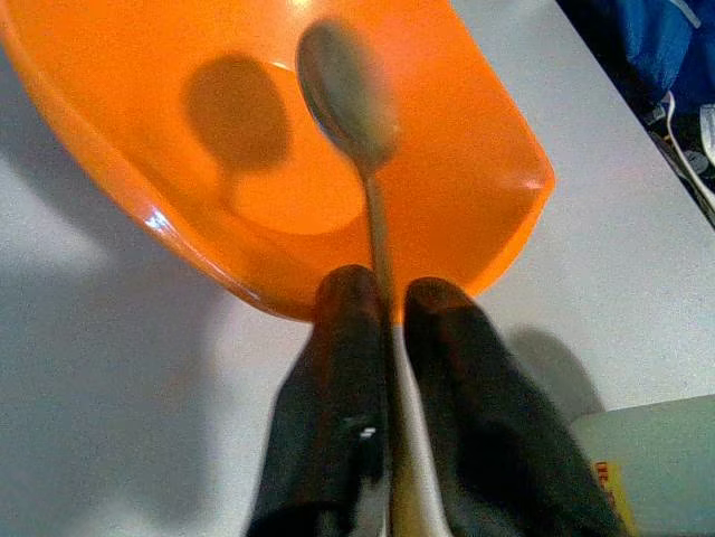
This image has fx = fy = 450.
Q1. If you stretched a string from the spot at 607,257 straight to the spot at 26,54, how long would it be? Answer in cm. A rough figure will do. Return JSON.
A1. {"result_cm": 33}

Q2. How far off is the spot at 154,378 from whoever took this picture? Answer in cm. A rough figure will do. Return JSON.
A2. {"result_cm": 13}

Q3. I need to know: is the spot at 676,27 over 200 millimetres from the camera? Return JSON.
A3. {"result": true}

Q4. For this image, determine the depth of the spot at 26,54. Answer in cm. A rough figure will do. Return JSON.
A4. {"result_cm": 9}

